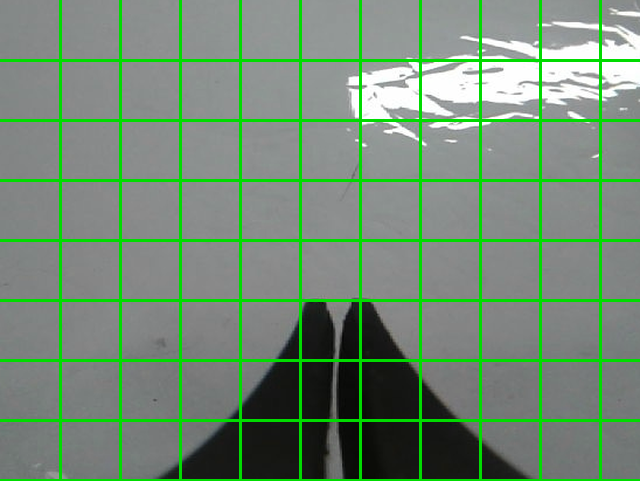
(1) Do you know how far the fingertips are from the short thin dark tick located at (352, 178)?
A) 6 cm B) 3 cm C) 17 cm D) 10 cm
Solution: D
